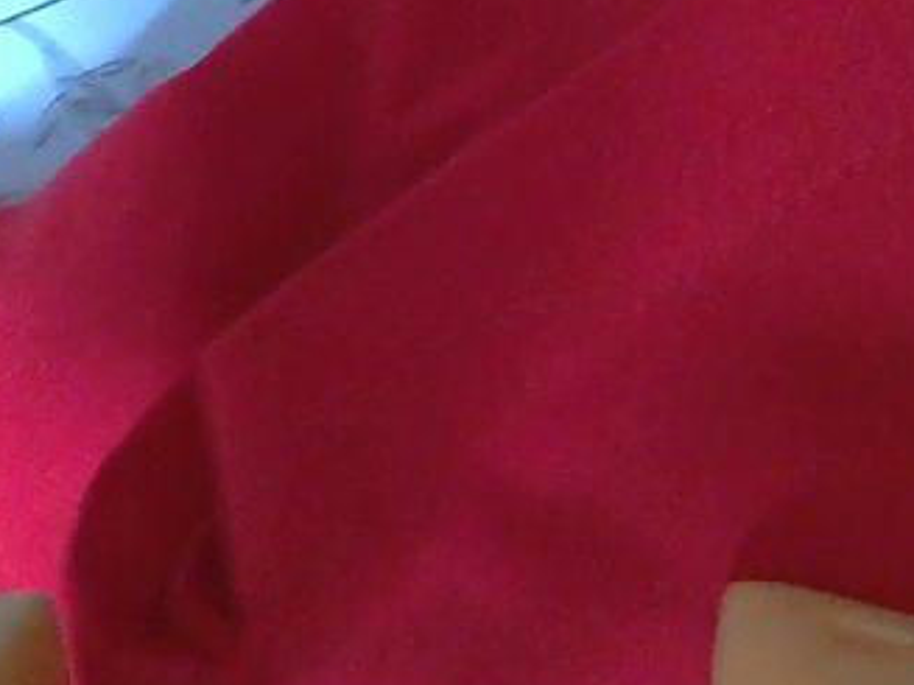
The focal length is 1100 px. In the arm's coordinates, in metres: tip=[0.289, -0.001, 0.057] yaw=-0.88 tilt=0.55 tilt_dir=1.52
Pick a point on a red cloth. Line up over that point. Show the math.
Red cloth: at (744, 194)
Where the gripper would land: (456, 570)
Gap right in the picture ≈ 0.026 m
Gap up in the picture ≈ 0.037 m
Picture right, in the arm's axes = (cos(yaw), sin(yaw)) = (cos(-0.88), sin(-0.88)) = (0.637, -0.771)
Picture up, in the arm's axes = (-sin(yaw), cos(yaw)) = (0.771, 0.637)
Move = gap right × picture right + gap up × picture up = 0.026 × (0.637, -0.771) + 0.037 × (0.771, 0.637) = (0.045, 0.004) m
Target = tip + move = (0.289, -0.001) + (0.045, 0.004) = (0.334, 0.003) m
Distance to move = √(0.045² + 0.004²) = 0.045 m
Already lined up (within 0.02 m)? 0.045 ≥ 0.02, so no
